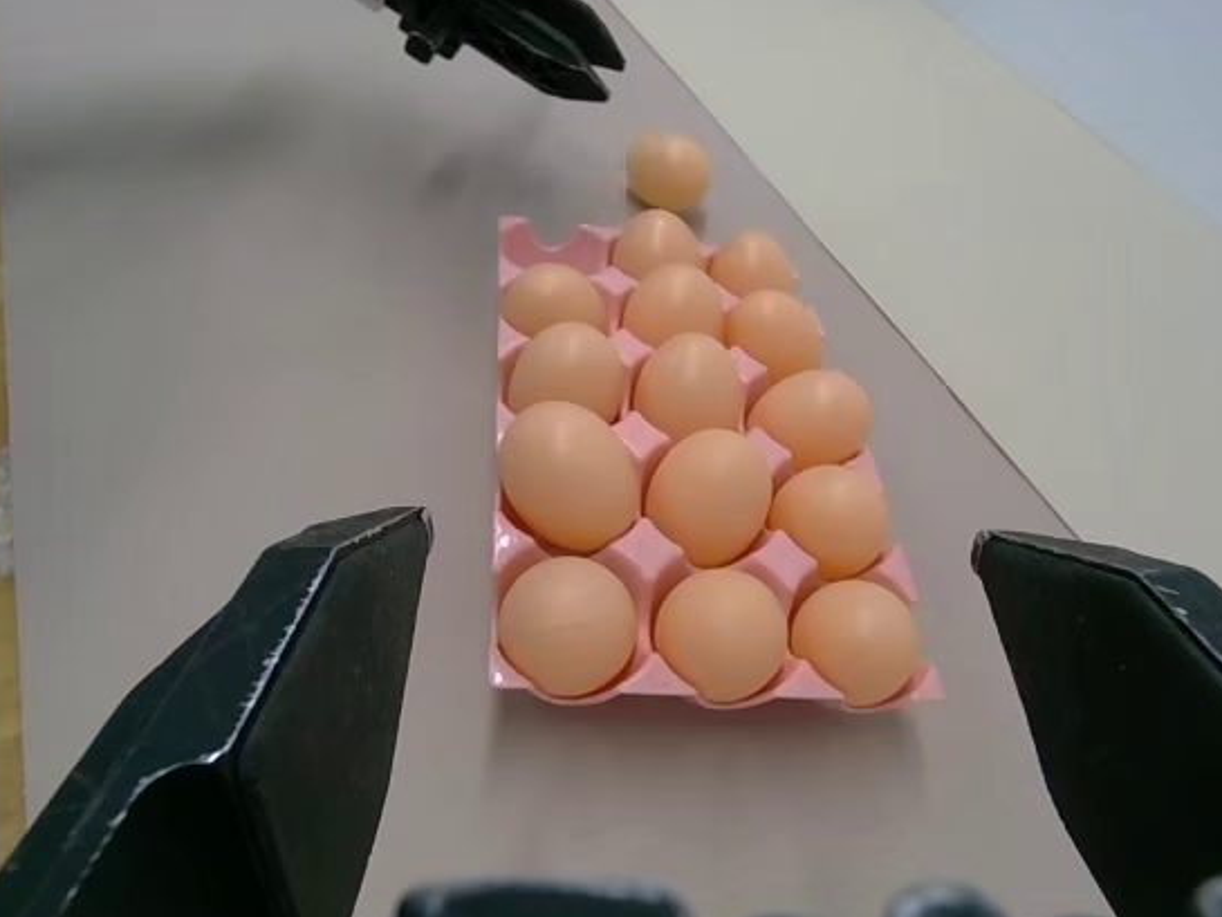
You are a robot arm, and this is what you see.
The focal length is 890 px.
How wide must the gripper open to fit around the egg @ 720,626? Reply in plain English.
Edge to edge, the egg @ 720,626 spans 37 millimetres.
